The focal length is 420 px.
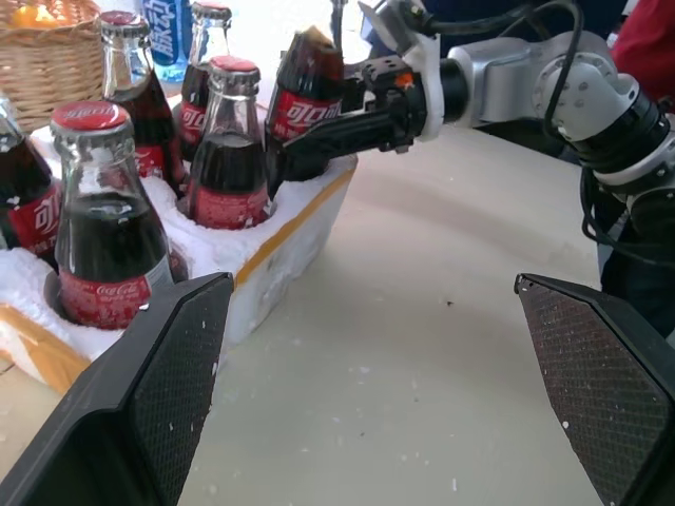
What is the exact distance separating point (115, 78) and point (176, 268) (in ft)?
0.422

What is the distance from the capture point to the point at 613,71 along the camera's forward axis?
288mm

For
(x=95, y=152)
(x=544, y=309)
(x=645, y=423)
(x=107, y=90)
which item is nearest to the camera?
(x=645, y=423)

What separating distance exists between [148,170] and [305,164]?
107 millimetres

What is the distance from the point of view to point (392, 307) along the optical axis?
1.195 ft

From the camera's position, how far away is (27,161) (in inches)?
8.53

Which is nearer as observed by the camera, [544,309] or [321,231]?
[544,309]

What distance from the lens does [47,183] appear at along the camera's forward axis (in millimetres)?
230

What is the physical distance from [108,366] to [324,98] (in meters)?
0.257

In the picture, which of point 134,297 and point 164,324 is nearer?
point 164,324

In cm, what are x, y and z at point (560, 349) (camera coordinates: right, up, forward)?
(4.6, -2.0, 8.5)

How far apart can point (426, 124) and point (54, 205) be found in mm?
245

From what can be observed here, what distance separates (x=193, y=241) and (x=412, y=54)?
20.0 cm

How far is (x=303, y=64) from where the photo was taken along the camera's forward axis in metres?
0.275

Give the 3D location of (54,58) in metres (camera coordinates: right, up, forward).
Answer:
(-0.298, 0.207, 0.434)

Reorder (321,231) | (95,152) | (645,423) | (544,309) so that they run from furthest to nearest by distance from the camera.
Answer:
(321,231)
(95,152)
(544,309)
(645,423)

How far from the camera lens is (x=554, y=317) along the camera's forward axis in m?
0.088

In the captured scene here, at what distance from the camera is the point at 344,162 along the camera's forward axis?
1.082 feet

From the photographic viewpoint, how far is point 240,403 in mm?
276

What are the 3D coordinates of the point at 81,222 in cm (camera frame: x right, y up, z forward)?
(-11.1, 1.4, 18.0)

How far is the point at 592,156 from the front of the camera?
0.322 meters

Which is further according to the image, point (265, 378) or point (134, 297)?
point (265, 378)

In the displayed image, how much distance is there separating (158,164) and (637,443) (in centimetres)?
29.0
